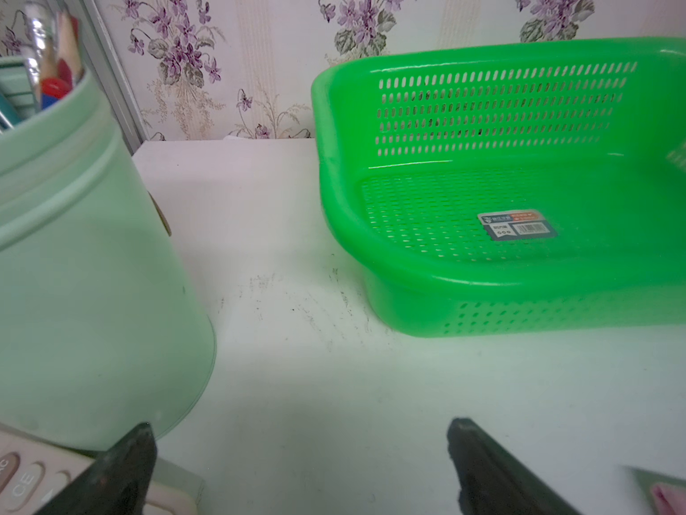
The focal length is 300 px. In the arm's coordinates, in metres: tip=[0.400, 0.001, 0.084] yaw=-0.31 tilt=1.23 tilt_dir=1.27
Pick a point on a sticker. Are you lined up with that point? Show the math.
Sticker: pixel (517, 226)
Where the gripper would land, going straight down: (310, 485)
Error right in the image ≈ 0.186 m
Error up in the image ≈ 0.176 m
Image right, in the arm's axes = (cos(yaw), sin(yaw)) = (cos(-0.31), sin(-0.31)) = (0.952, -0.305)
Image up, in the arm's axes = (-sin(yaw), cos(yaw)) = (0.305, 0.952)
Move = error right × image right + error up × image up = 0.186 × (0.952, -0.305) + 0.176 × (0.305, 0.952) = (0.231, 0.111) m
Goal = tip + move = (0.400, 0.001) + (0.231, 0.111) = (0.631, 0.112) m
Distance to move = √(0.231² + 0.111²) = 0.256 m
Lined up (within 0.02 m)? 0.256 ≥ 0.02, so no
